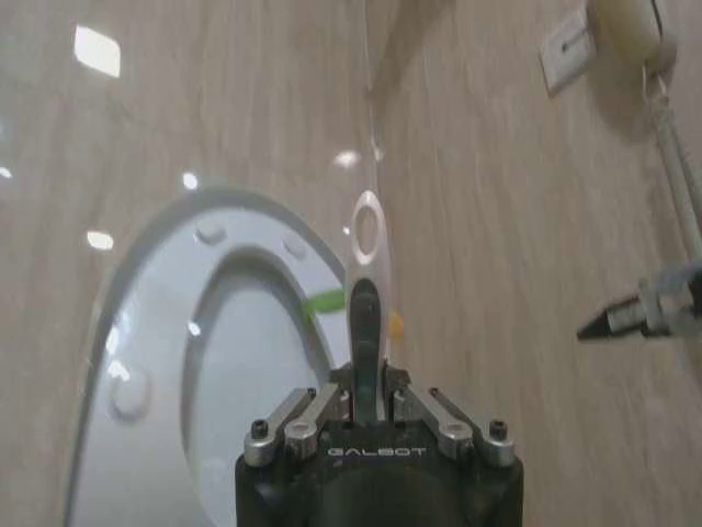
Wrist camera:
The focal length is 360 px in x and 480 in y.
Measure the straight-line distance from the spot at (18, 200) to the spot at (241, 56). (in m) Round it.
0.58

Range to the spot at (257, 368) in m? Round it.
0.52

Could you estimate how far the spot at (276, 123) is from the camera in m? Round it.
1.03

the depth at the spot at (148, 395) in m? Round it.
0.37

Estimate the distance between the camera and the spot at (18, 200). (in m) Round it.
0.67

